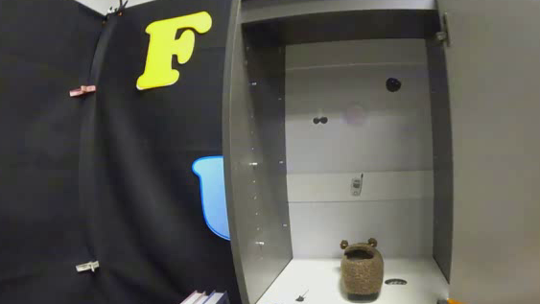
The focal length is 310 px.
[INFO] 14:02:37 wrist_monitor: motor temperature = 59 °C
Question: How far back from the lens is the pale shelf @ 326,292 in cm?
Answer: 50.9 cm

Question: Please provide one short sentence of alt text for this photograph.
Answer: A brown, textured pot stands inside an open grey cabinet beside a black curtain bearing colourful shapes.

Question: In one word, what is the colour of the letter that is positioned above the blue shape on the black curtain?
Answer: Yellow

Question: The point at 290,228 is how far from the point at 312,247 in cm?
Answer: 7.8 cm

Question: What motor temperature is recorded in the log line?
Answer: 59 °C

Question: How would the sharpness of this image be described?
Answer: Slightly soft and blurry

